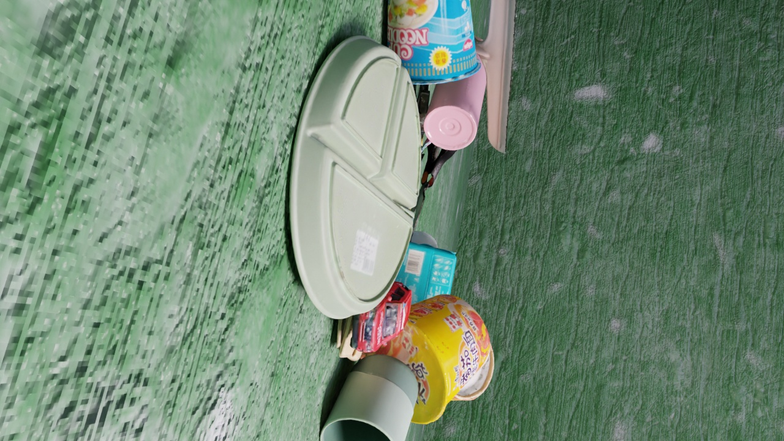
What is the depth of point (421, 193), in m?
0.89
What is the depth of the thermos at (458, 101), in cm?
75.0
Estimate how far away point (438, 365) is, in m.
0.63
